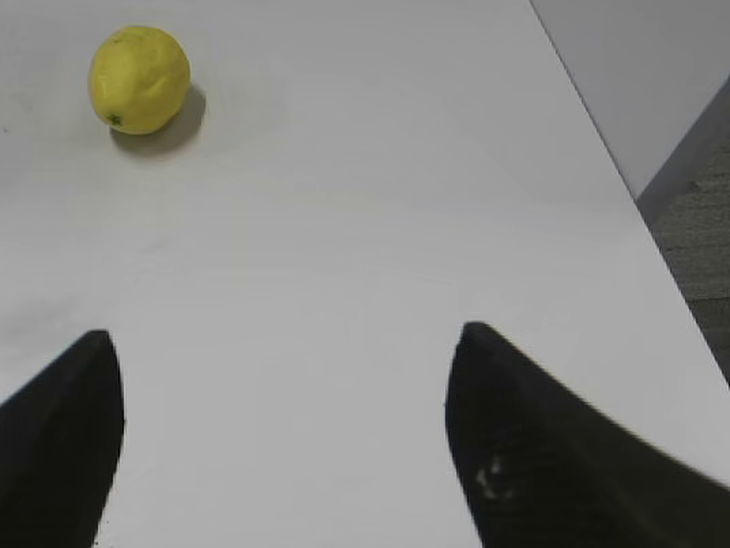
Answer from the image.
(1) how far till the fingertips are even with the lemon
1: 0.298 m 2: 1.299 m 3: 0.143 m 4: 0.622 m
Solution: 1
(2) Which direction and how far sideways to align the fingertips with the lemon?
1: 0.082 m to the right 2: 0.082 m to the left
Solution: 2
